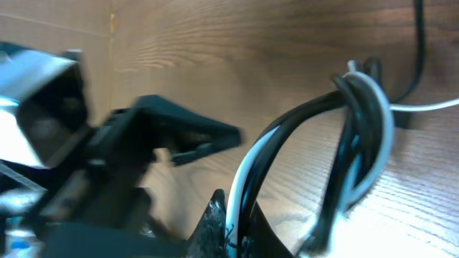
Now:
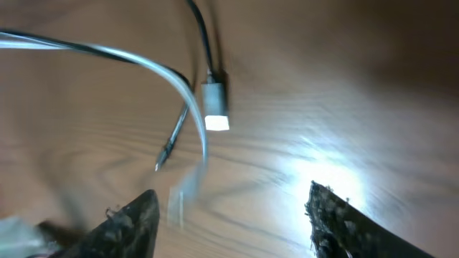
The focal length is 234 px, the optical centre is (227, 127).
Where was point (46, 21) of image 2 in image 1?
[216, 59]
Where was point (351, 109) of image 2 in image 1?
out of view
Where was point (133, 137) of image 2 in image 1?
[272, 177]
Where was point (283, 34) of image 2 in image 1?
out of view
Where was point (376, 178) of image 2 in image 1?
out of view
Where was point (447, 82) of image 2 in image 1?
out of view
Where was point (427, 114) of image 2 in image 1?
out of view
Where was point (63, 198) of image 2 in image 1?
[166, 198]
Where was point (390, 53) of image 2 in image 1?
out of view
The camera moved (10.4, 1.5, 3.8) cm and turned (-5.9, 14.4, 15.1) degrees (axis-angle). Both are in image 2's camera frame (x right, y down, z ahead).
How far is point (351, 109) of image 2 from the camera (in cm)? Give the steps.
Match in image 1: out of view, so can't triangulate
Estimated depth ≈ 14.4 cm
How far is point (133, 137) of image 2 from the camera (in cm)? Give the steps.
Match in image 1: (272, 177)
Lens distortion: small
Corrected for the turn = (272, 177) rotated by (5.9, -14.4, -15.1) degrees = (221, 146)
Shift in x = 221 - 133 = 88 px
Pixels from centre = 221 - 227 = -6 px
Depth = (focal length * move right - pixels from centre * move ahead) / shift = (234 * 10.4 - (-6) * 3.8) / 88 = (2433.6 - (-22.8)) / 88 = 2456.4 / 88 = 27.9 cm
